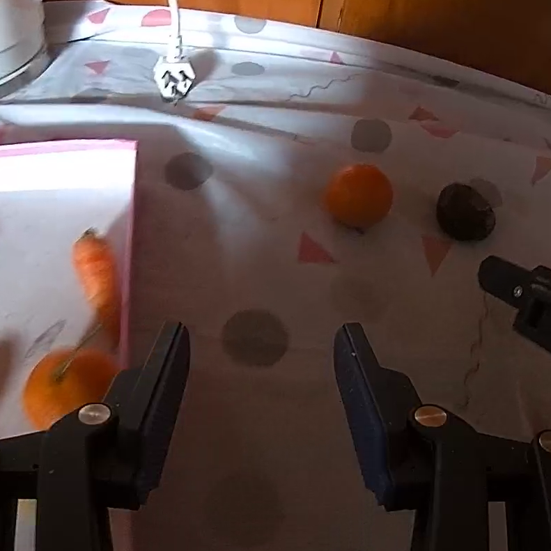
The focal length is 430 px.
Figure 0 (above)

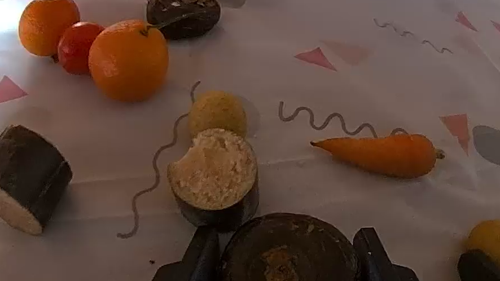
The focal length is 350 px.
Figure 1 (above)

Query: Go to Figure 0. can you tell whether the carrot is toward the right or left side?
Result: left
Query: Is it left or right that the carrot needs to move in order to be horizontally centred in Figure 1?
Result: left
